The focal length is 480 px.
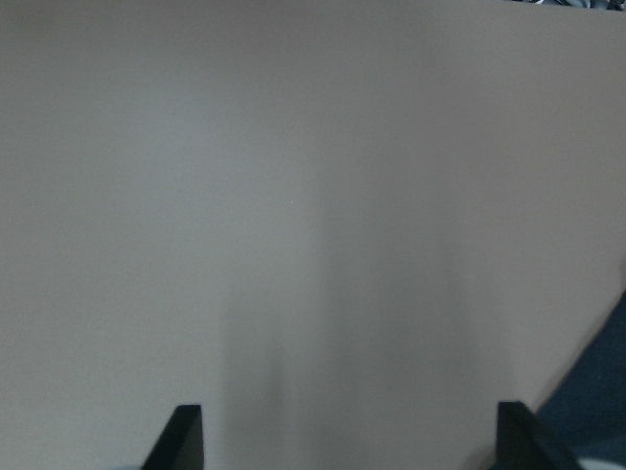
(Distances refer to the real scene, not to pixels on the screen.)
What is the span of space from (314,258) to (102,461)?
0.522ft

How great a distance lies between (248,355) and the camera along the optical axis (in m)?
0.277

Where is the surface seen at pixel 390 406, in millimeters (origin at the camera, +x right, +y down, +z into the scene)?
(44, 98, 275)

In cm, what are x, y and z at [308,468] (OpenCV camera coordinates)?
(-0.2, 12.5, 25.8)

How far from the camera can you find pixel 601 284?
32.1 centimetres

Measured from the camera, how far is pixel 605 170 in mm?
358

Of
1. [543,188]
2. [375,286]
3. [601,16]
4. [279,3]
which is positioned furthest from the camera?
[601,16]

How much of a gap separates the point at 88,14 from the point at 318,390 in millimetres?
322

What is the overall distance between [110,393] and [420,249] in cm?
20.3

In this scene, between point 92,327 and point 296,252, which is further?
point 296,252

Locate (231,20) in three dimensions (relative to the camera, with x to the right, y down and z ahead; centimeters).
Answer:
(-6.4, -16.8, 37.8)

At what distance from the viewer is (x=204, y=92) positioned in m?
0.347

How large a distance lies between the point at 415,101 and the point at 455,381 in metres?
0.203

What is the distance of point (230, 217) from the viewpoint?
31.0 centimetres

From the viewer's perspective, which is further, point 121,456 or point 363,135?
point 363,135

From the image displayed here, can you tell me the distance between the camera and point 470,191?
33.8 cm

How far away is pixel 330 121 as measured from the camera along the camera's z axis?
13.72 inches

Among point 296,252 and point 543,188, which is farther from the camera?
point 543,188

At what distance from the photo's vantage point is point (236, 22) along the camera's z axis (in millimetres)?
378

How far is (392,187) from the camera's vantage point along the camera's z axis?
332 millimetres

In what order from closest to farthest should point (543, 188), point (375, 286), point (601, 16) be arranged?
point (375, 286) → point (543, 188) → point (601, 16)

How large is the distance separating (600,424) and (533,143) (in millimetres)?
196

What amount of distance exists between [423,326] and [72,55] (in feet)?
1.011
